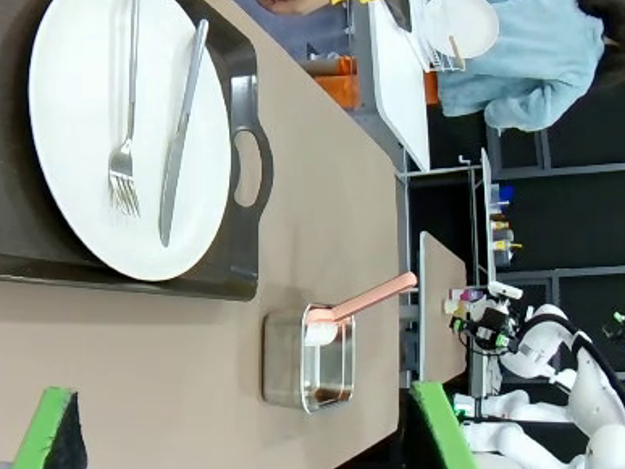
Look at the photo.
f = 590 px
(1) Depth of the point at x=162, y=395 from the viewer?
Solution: 480 millimeters.
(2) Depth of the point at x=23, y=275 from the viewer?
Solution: 315 millimeters.
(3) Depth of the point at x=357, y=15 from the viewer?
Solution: 1340 millimeters.
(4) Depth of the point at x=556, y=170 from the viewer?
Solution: 4616 millimeters.
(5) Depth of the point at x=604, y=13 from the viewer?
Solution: 1783 millimeters.
